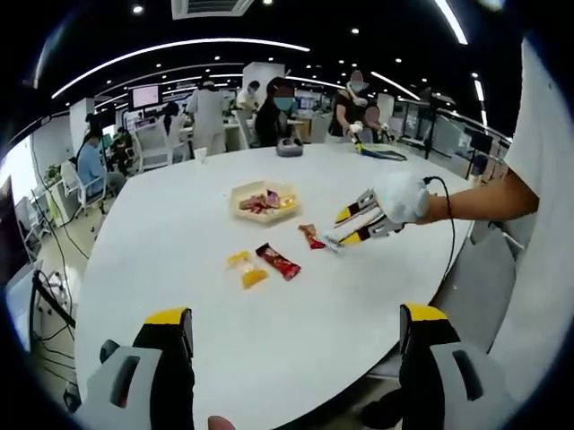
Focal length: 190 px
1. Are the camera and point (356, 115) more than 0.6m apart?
yes
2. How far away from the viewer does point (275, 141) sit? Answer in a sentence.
From the viewpoint of this photo, point (275, 141) is 1.39m away.
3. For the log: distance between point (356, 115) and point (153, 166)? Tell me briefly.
Straight-line distance, point (356, 115) to point (153, 166): 2.15m.
